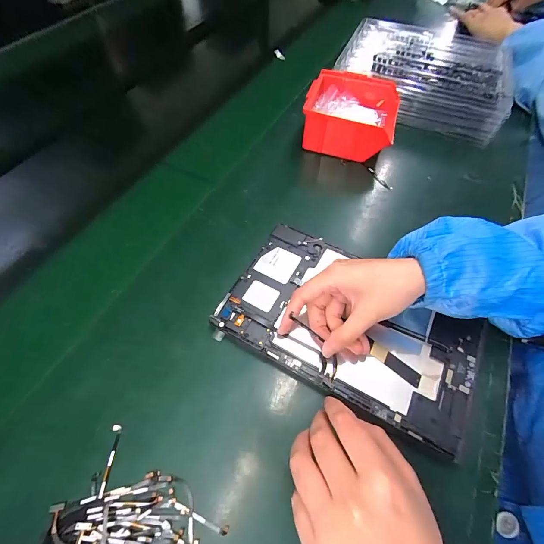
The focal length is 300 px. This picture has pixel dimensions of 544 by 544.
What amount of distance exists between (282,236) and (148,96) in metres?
0.918

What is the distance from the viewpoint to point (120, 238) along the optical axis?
0.380 meters

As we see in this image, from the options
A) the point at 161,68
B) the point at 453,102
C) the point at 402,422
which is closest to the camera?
the point at 402,422

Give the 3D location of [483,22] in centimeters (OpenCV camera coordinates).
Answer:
(41.2, -48.6, 58.0)

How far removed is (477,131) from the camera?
0.465 meters

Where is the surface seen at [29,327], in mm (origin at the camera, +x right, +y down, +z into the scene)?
(-265, 60, 325)

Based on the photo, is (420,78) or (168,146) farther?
(168,146)

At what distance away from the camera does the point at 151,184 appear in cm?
42.2

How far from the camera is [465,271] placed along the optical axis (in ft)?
0.825

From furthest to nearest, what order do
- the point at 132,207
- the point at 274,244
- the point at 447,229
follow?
the point at 132,207, the point at 274,244, the point at 447,229

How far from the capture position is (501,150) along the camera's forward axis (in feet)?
1.878

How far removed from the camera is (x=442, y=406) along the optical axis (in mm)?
264

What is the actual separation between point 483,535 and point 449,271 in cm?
20.7

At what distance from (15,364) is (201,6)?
1.222 metres

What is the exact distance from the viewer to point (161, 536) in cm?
22.4

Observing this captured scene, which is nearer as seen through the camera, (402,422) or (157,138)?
(402,422)

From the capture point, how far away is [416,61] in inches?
20.00

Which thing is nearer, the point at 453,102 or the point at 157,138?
the point at 453,102

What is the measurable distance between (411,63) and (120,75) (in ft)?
2.758

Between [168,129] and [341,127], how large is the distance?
33.84 inches

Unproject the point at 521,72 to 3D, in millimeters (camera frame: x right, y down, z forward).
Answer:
(433, -346, 516)

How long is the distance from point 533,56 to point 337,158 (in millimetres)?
397

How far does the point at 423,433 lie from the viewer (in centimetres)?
25.1
